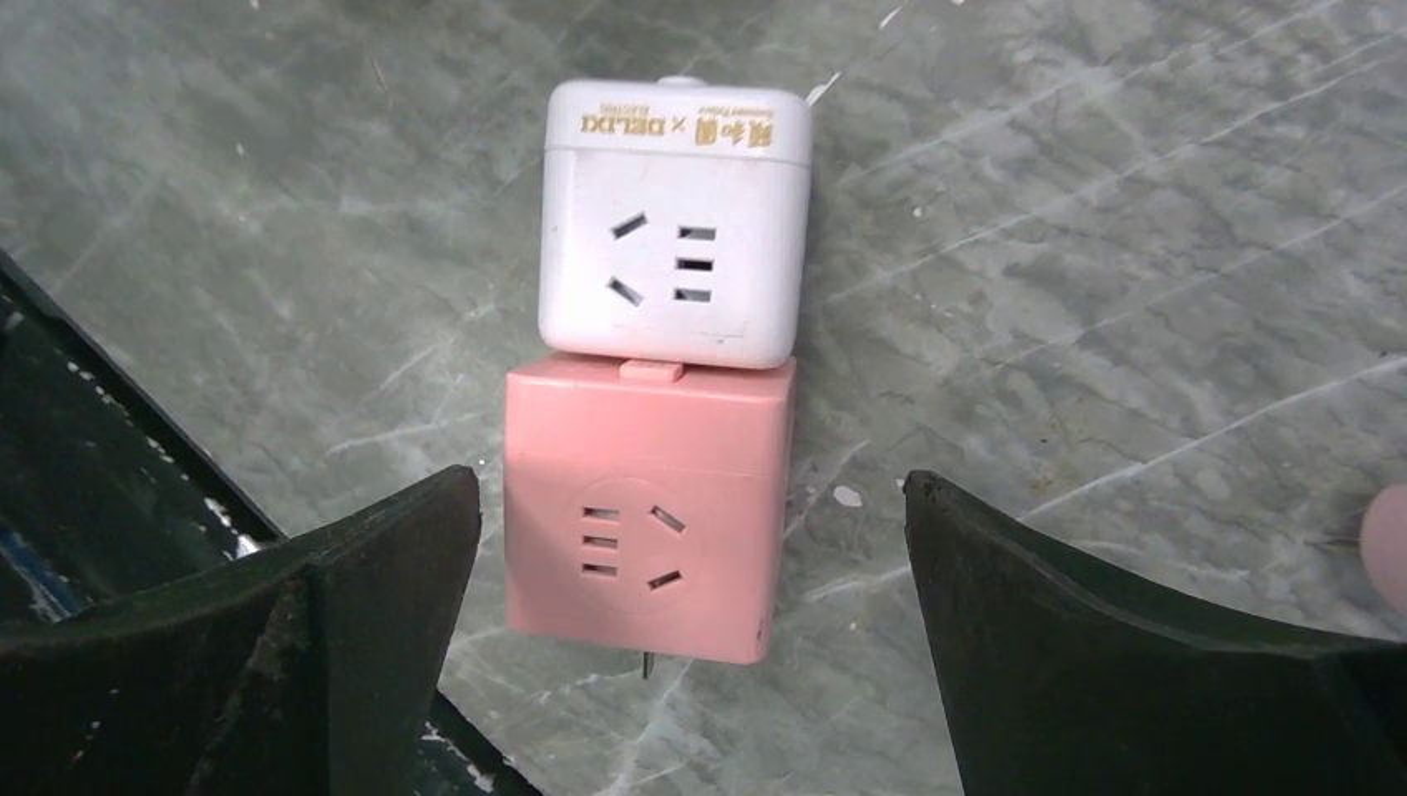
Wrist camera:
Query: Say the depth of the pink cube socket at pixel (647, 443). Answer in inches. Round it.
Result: About 6 in
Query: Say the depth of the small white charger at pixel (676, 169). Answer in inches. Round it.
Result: About 6 in
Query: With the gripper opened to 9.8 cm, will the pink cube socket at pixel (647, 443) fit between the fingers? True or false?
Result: True
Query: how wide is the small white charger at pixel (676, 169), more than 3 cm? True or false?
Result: True
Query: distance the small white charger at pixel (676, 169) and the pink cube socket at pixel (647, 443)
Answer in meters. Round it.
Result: About 0.06 m
